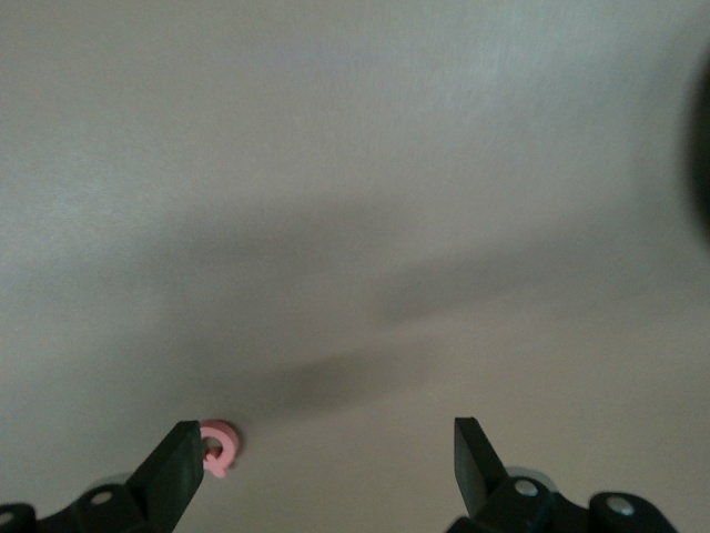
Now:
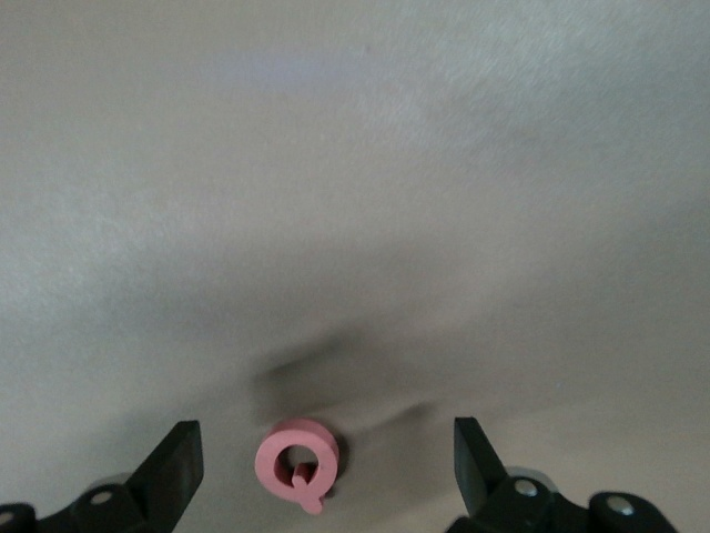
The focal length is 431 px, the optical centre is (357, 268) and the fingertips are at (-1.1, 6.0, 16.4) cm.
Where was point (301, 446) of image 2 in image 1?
[212, 437]
